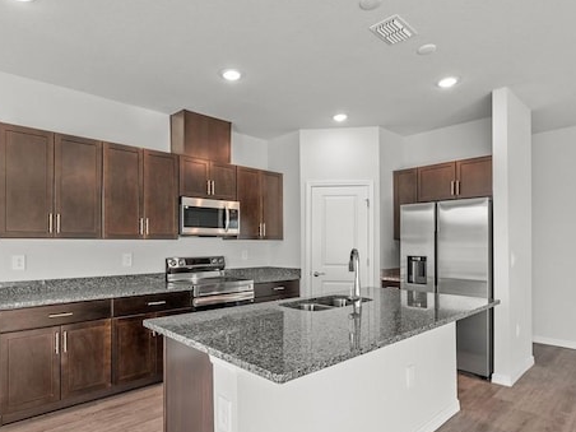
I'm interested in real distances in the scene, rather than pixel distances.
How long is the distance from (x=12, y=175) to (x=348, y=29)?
2.65 meters

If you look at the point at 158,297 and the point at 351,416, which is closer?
the point at 351,416

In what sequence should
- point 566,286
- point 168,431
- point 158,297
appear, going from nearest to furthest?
point 168,431
point 158,297
point 566,286

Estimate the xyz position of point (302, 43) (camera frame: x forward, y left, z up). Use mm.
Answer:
(2801, -95, 1200)

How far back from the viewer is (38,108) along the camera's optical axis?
11.0ft

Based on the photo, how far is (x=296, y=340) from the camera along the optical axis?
5.40 feet

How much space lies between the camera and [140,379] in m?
3.20

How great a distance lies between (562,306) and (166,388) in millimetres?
4961

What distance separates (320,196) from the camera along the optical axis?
16.3 feet

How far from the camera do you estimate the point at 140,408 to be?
114 inches

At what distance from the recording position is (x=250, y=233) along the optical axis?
15.4 feet

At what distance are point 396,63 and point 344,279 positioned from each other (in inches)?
101

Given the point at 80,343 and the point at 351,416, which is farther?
the point at 80,343

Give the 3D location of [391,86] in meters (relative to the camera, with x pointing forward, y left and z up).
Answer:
(3.63, -0.93, 1.17)

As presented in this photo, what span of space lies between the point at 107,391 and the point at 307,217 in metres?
2.93

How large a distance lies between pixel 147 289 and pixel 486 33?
318 cm

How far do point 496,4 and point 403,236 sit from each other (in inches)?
98.9

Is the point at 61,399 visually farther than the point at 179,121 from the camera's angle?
No

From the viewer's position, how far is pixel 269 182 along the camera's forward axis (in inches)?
195

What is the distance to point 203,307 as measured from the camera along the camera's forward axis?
12.1 ft

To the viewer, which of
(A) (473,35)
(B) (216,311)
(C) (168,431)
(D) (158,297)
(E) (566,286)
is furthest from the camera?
(E) (566,286)

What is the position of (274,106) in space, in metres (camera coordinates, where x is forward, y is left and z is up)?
(4.09, 0.15, 1.13)

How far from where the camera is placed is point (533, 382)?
11.9ft
